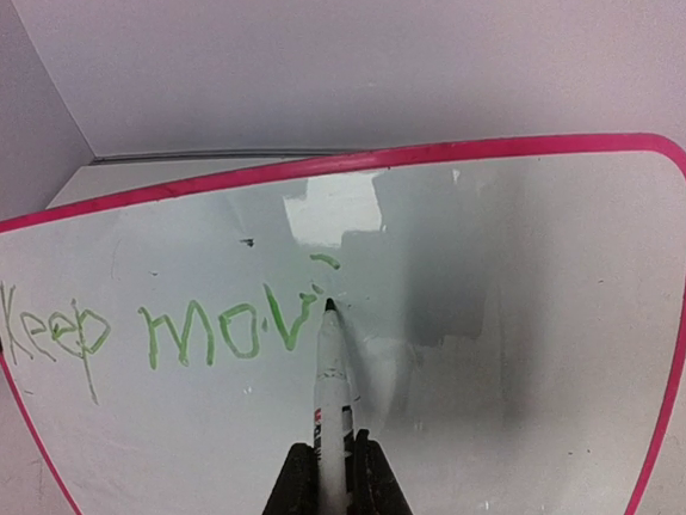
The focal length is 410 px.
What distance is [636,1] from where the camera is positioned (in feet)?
1.005

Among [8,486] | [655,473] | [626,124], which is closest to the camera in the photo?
[655,473]

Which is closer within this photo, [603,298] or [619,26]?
[603,298]

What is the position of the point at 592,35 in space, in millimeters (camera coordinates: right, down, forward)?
(285, -250, 360)

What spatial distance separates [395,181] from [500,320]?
6.2 centimetres

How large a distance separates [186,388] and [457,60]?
1.505 feet

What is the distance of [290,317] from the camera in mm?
147

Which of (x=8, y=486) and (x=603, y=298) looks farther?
(x=8, y=486)

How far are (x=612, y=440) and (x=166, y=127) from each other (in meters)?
0.752

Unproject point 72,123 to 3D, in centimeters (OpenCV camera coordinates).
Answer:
(-57.3, -28.3, 70.9)

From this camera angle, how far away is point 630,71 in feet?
1.216

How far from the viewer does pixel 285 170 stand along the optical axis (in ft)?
0.437

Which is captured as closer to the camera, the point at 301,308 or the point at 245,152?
the point at 301,308

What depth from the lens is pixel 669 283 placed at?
0.123 meters

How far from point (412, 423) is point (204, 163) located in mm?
583

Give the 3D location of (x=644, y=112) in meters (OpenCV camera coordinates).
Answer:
(0.381, -0.180, 0.399)

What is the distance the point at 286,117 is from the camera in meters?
0.589

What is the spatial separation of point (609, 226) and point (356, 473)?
0.116 meters

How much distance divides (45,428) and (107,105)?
0.668m

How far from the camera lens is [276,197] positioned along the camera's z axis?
0.445 ft

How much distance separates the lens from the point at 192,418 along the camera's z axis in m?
0.165

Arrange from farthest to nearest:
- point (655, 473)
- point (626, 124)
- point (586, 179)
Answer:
point (626, 124) > point (655, 473) > point (586, 179)

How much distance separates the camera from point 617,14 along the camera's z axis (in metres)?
0.328
